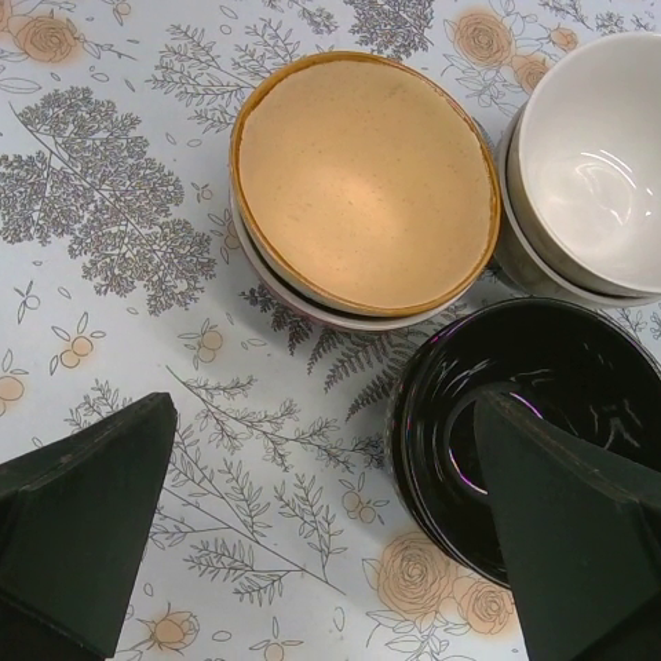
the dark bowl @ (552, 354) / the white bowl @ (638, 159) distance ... 4.6 inches
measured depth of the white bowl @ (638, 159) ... 10.5 inches
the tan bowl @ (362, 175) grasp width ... 4.4 inches
